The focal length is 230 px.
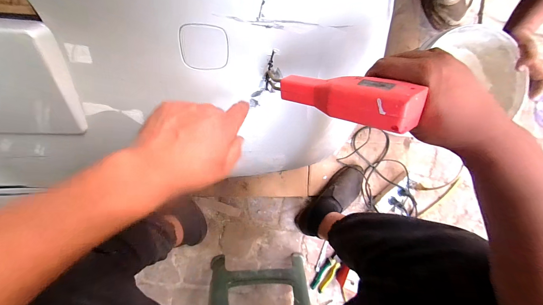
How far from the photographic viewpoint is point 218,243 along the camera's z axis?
76.3cm

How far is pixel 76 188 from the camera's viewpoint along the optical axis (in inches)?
7.00

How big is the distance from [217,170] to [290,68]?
20.2cm

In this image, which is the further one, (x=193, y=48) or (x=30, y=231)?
(x=193, y=48)

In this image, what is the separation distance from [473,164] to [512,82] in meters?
0.489

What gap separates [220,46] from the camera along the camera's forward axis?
318 millimetres

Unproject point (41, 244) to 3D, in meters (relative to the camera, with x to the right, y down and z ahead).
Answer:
(-0.153, 0.061, 0.153)

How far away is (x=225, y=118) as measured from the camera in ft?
0.835

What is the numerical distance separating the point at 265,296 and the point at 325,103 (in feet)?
2.498

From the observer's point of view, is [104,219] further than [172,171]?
No

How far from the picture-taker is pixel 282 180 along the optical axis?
753mm

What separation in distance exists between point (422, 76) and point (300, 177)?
0.542m

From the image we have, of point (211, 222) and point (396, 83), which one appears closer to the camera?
point (396, 83)

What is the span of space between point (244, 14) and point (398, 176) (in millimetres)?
708

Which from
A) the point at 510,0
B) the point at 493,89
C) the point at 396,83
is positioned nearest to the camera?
the point at 396,83

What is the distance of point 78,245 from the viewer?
16.8 centimetres

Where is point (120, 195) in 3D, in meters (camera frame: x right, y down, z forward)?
(-0.124, 0.035, 0.190)

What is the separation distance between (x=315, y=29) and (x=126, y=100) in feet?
0.954

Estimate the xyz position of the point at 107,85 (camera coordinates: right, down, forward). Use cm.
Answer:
(-22.7, -9.3, 31.9)

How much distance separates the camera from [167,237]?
50.2 centimetres

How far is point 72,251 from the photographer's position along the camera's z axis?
0.166m

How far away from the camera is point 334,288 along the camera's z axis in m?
0.820

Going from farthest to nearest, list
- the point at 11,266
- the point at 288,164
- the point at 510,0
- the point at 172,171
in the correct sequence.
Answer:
the point at 510,0 → the point at 288,164 → the point at 172,171 → the point at 11,266
